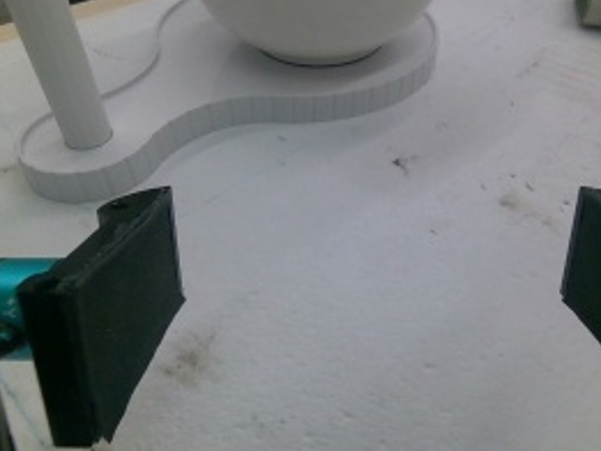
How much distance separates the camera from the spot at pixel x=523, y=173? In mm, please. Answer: 225 millimeters
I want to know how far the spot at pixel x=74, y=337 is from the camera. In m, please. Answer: 0.068 meters
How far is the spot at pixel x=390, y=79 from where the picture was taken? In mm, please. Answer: 260 millimeters
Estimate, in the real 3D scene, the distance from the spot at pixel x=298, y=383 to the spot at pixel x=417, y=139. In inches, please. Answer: 5.5 inches
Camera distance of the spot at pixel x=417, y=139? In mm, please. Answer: 244 millimeters
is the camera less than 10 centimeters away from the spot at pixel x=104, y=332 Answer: Yes
